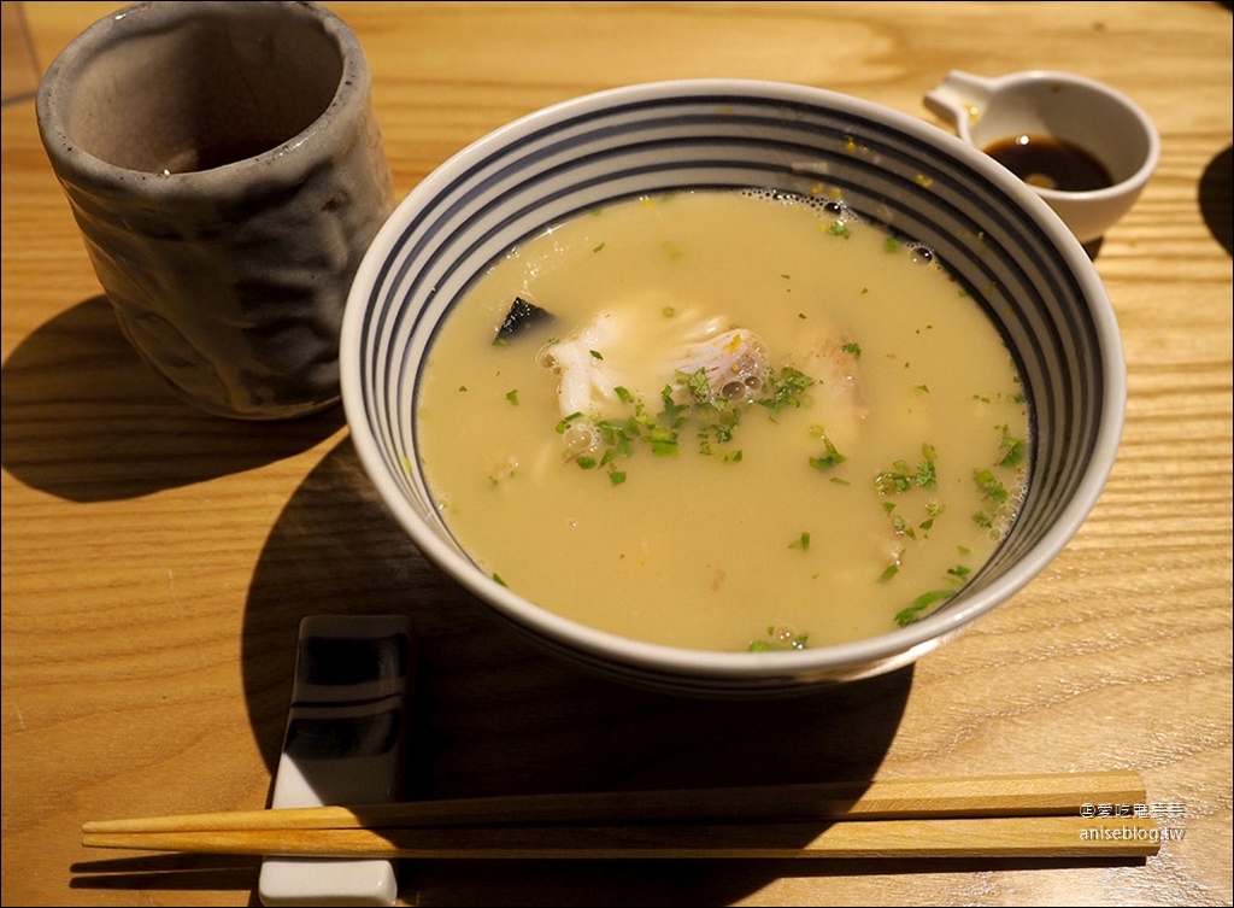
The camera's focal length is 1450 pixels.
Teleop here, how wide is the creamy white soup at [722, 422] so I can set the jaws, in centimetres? Roughly 12.9 centimetres.
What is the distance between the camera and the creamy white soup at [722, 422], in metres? Roughly 0.313 metres.
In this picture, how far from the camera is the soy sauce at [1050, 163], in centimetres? Roughly 40.7 centimetres.
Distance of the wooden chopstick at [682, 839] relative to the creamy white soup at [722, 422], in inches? Roughly 3.5 inches.
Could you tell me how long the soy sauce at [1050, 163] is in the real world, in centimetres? Roughly 3.6 centimetres.
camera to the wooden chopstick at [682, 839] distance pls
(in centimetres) Roughly 27.7 centimetres.
